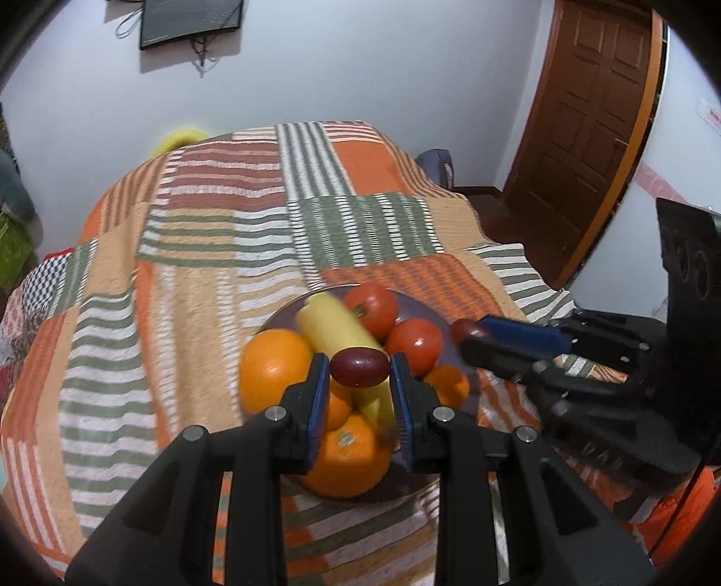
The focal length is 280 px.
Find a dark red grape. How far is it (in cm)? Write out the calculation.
Pixel: (359, 367)
Edge pixels: (359, 347), (359, 388)
Span in pixels = 388 - 347 = 41 px
True span ≈ 1.8 cm
Depth = focal length · true span / span in pixels = 280 · 1.8 / 41 = 12.3 cm
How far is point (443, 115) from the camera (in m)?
1.321
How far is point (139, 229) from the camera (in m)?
0.245
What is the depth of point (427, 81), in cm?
112.1
